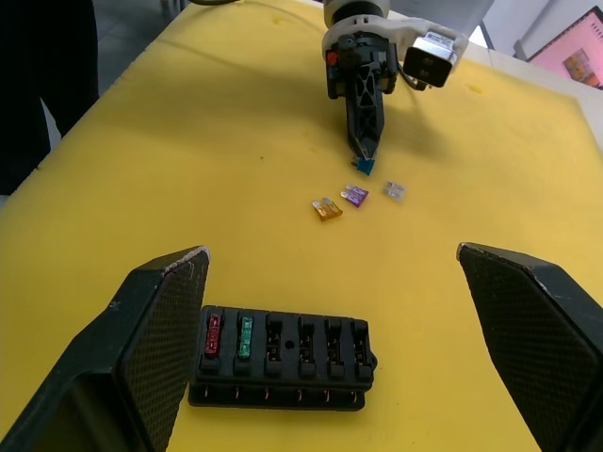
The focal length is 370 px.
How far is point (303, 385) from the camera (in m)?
0.174
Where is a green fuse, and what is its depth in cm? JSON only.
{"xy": [246, 322], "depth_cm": 18.3}
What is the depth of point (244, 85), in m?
0.331
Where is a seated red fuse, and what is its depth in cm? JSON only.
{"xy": [212, 343], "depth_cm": 17.1}
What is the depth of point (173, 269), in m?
0.078
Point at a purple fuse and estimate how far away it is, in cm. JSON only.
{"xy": [354, 195], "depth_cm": 28.6}
